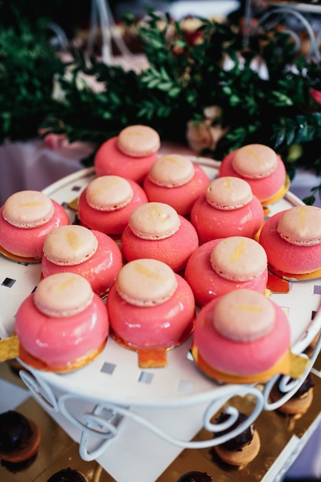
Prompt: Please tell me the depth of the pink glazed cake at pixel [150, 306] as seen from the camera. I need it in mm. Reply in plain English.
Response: The z-distance from the camera to the pink glazed cake at pixel [150, 306] is 454 mm.

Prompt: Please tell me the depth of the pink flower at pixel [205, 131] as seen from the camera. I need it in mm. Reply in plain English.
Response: The z-distance from the camera to the pink flower at pixel [205, 131] is 730 mm.

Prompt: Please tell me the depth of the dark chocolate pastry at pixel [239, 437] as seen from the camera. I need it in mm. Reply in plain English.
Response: The z-distance from the camera to the dark chocolate pastry at pixel [239, 437] is 532 mm.

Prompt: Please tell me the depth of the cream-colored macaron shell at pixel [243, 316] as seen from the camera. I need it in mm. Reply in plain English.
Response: The z-distance from the camera to the cream-colored macaron shell at pixel [243, 316] is 427 mm.

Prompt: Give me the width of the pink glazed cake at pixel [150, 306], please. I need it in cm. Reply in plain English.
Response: The breadth of the pink glazed cake at pixel [150, 306] is about 6.1 cm.

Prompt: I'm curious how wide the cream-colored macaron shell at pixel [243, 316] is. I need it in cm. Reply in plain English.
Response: For the cream-colored macaron shell at pixel [243, 316], the width is 4.0 cm.

